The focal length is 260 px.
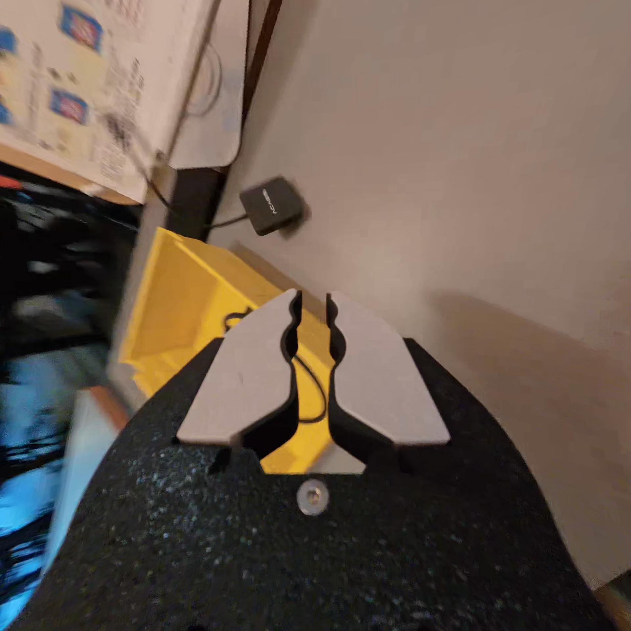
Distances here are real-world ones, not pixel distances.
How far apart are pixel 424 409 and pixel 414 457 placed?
0.044ft

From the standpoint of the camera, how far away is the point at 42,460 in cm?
228.1

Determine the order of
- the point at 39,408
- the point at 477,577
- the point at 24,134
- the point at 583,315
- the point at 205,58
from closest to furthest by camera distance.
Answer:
1. the point at 477,577
2. the point at 583,315
3. the point at 24,134
4. the point at 205,58
5. the point at 39,408

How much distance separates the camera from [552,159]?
0.708 feet

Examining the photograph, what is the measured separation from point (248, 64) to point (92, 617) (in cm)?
48.9

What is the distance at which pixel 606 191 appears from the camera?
0.667 ft

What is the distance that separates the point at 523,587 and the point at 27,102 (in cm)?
42.7

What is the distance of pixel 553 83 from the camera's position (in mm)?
210

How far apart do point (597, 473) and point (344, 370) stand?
0.29 m

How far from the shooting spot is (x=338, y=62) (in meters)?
0.29

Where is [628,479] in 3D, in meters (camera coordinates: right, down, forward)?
(0.254, 0.134, 0.215)

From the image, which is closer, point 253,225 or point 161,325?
point 253,225

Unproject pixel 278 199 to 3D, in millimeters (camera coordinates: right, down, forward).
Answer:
(-45, -140, 320)

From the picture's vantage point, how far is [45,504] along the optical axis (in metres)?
3.10

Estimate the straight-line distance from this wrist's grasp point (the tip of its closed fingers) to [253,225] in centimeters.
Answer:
22.0

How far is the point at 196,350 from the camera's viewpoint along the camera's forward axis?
0.46 metres

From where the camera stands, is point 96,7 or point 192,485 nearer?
point 192,485

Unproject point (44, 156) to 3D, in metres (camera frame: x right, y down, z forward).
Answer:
(-0.271, -0.160, 0.265)

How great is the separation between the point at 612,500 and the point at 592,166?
0.27 meters

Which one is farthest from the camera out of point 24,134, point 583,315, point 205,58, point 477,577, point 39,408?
point 39,408

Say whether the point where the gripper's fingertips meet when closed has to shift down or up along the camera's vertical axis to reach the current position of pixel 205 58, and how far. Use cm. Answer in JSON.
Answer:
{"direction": "up", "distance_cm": 34.5}

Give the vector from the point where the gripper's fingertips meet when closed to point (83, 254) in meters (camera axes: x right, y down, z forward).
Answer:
(-1.645, -0.423, 1.738)

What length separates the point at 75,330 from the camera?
2110 millimetres

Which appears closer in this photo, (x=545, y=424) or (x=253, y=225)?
(x=545, y=424)

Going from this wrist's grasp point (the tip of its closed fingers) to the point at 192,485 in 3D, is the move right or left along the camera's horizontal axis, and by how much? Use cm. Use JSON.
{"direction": "left", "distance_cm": 2.4}

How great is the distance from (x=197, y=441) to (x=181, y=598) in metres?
0.03

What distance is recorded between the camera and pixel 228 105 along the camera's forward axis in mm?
366
